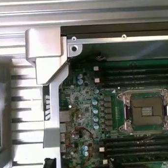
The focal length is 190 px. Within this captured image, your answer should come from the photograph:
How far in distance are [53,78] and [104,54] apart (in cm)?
13.2

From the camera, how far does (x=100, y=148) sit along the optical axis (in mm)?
314

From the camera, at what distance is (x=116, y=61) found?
0.348 meters

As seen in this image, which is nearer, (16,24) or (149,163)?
(149,163)

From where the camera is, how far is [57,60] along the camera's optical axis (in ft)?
0.622

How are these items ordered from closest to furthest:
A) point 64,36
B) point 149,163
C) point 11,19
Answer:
point 64,36, point 149,163, point 11,19

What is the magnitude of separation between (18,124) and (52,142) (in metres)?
0.185

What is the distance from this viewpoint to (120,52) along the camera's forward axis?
0.998 ft

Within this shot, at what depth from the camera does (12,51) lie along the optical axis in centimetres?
35.4

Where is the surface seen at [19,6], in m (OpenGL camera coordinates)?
(-0.124, 0.149, -0.362)

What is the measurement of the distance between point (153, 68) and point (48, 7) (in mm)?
225

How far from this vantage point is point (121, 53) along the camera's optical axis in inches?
12.44

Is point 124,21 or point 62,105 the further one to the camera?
point 124,21

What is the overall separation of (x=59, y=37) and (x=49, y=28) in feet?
0.042

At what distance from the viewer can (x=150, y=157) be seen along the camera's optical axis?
32.7cm

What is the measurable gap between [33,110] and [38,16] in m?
0.180

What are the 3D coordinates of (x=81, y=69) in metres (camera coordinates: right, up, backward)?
(-0.005, 0.025, -0.340)

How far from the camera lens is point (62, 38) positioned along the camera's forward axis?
19.0cm

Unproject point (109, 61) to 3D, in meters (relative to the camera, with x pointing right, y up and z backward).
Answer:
(0.044, 0.039, -0.344)

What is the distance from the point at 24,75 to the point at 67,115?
0.118 meters

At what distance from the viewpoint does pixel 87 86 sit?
34.0 cm

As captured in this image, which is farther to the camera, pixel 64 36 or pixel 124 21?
pixel 124 21

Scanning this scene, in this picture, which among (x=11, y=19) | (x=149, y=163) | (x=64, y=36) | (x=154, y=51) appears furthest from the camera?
(x=11, y=19)
